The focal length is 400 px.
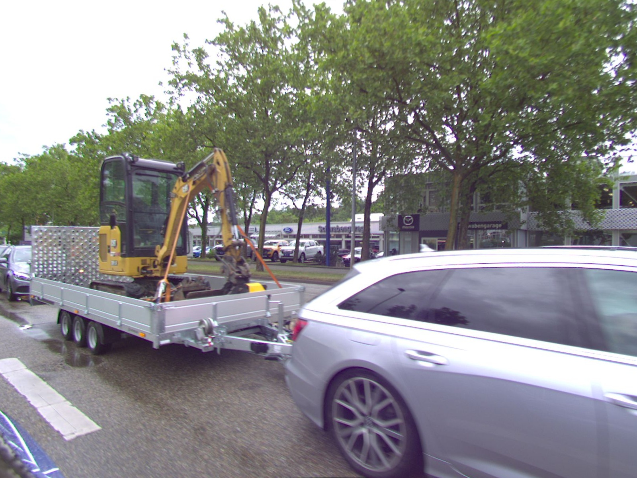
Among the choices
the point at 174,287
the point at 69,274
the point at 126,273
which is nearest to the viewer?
the point at 126,273

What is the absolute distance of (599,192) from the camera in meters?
16.6

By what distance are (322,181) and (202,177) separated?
41.1 feet

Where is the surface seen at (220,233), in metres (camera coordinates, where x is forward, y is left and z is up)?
(4.92, 1.20, 0.07)

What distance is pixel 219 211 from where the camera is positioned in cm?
497

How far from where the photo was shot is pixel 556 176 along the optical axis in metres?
19.5

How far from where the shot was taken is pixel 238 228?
489 centimetres

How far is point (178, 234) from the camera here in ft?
16.1

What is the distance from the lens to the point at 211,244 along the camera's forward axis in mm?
4645

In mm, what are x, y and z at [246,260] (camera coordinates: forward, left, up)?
(4893, 879, -256)

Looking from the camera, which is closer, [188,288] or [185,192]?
[185,192]

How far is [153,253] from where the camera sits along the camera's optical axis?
6.14m

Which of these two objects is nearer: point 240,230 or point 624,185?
point 240,230

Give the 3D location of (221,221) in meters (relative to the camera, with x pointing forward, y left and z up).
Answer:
(4.95, 1.20, 0.21)

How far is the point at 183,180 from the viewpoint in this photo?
571 cm

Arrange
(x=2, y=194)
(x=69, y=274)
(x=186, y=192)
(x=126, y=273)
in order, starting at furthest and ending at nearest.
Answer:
(x=2, y=194) → (x=69, y=274) → (x=126, y=273) → (x=186, y=192)

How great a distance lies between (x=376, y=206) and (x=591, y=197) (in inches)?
542

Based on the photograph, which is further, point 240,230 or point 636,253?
point 240,230

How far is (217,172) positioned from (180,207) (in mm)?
1008

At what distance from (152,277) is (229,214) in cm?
207

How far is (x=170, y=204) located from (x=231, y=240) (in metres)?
1.61

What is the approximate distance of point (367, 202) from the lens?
24593 millimetres

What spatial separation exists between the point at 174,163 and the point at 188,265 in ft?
5.45
